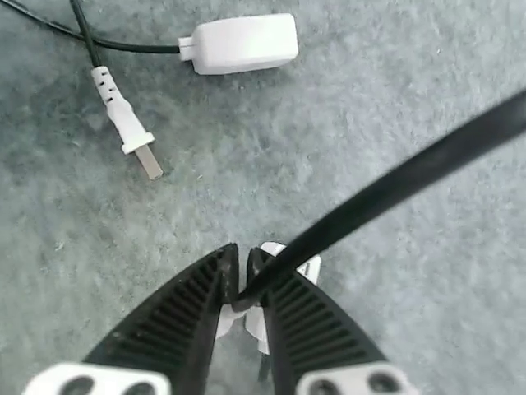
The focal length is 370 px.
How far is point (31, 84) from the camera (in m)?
0.166
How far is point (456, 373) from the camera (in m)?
0.262
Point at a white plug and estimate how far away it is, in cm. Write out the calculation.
Position in the image: (242, 44)
Edge pixels: (180, 52), (296, 37)
Size in pixels = √((296 - 180)² + (52 - 37)²) = 117 px
Physical size ≈ 5.7 cm
Distance from the camera = focal length · physical size / size in pixels = 370 · 5.7 / 117 = 18.0 cm
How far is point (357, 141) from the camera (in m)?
0.229
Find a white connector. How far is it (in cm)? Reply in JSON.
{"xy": [136, 137], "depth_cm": 16.6}
